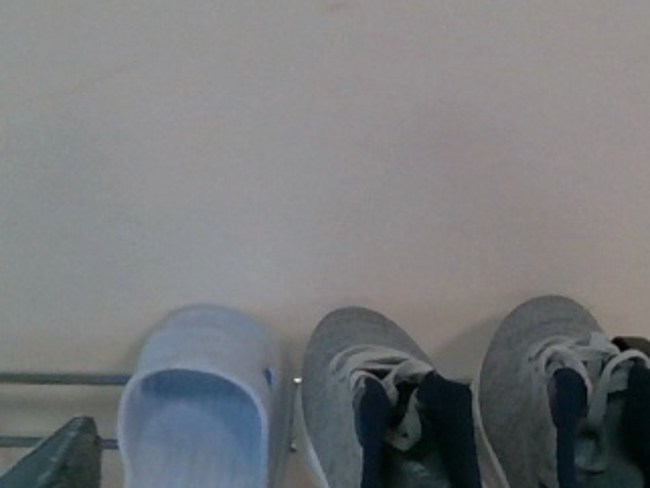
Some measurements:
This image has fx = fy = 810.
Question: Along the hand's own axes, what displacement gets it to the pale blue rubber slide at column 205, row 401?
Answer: left: 0.101 m, down: 0.239 m, forward: 0.296 m

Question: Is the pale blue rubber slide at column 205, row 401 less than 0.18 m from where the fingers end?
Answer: no

